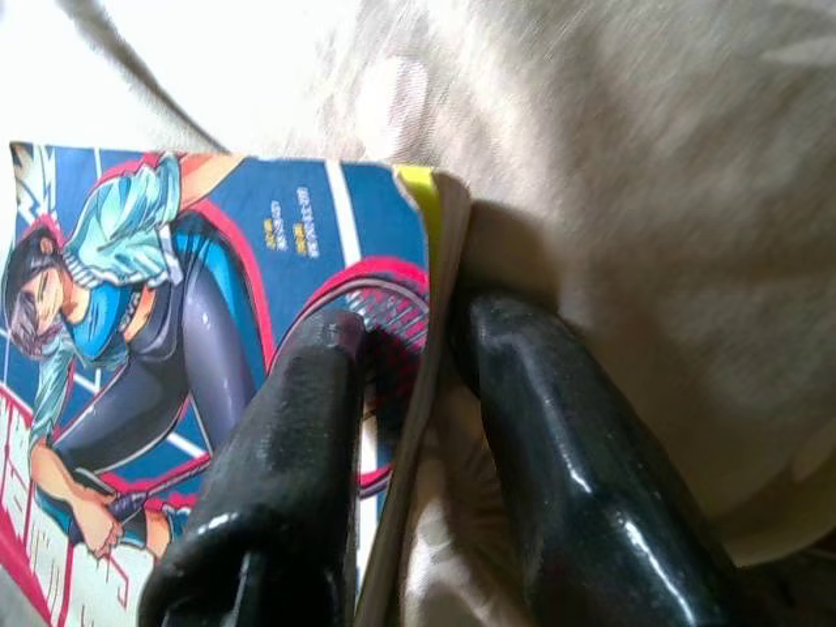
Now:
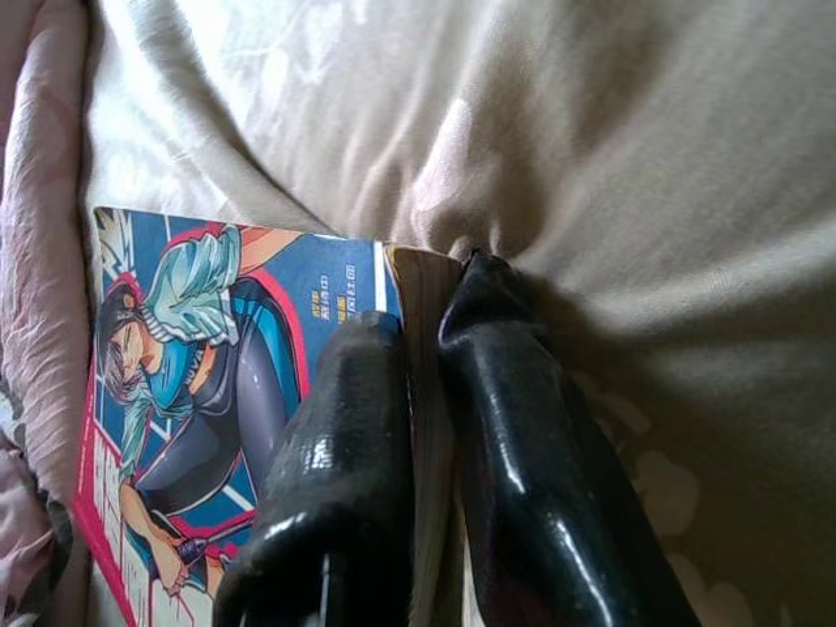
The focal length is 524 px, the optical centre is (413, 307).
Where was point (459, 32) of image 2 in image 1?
out of view
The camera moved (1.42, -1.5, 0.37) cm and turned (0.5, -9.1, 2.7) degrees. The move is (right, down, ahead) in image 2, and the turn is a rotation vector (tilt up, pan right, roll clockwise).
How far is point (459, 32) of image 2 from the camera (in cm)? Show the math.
In image 1: out of view, so can't triangulate
Depth by eye ≈ 10.0 cm
